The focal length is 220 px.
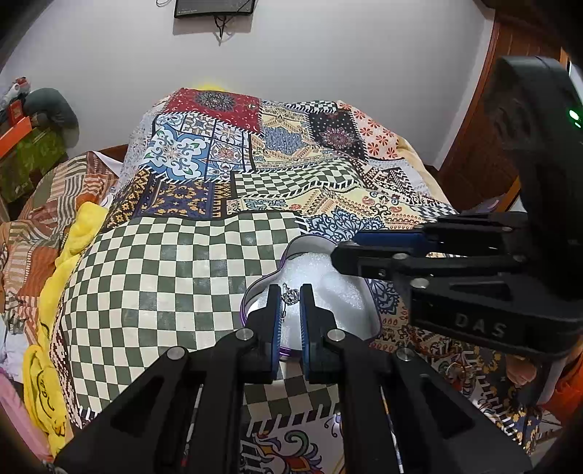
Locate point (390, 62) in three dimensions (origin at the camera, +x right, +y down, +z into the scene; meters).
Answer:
(0.651, -1.144, 1.048)

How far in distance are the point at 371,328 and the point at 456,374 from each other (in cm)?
9.3

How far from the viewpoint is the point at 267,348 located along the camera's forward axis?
0.074 m

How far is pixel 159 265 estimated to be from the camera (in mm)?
160

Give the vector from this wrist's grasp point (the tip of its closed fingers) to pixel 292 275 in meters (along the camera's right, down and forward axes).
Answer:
(0.000, -0.003, 0.046)

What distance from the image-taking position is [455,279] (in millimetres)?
73

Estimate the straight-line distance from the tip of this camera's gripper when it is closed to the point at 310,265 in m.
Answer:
0.055

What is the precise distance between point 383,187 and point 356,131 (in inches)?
11.86

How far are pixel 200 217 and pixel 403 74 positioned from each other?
5.498ft

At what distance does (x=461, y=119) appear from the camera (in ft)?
4.579

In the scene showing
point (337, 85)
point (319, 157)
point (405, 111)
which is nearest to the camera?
point (319, 157)

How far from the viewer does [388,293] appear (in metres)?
0.190

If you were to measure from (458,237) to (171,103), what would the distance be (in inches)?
22.75

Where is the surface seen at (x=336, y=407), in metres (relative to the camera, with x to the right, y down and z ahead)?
(0.032, 0.124, 0.125)

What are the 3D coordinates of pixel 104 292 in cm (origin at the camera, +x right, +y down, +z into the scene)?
(-15.2, 4.6, 12.9)

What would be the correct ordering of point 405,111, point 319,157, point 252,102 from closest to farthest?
point 319,157 → point 252,102 → point 405,111

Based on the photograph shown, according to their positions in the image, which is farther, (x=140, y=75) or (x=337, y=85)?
(x=337, y=85)

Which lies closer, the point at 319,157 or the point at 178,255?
the point at 178,255

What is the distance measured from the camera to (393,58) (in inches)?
40.33

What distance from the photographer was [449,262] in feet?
0.261

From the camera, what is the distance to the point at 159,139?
313 mm

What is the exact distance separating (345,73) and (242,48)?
25.14 inches

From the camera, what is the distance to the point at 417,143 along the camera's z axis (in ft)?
5.384

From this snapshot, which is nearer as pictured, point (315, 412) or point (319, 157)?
point (315, 412)

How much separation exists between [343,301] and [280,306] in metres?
0.076

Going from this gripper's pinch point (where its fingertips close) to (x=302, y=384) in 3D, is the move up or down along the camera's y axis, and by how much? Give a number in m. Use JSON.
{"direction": "down", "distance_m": 0.074}

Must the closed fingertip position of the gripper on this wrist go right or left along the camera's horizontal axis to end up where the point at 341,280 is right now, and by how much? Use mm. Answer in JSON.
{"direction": "right", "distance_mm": 40}
